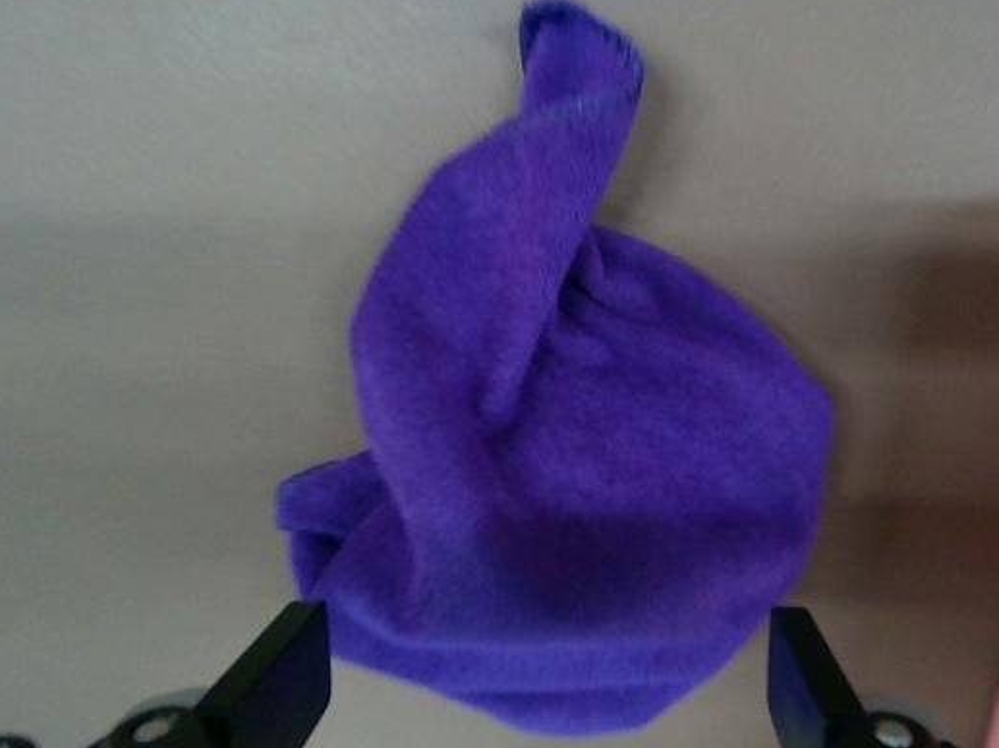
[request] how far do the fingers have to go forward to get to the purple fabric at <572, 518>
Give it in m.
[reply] roughly 0.055 m
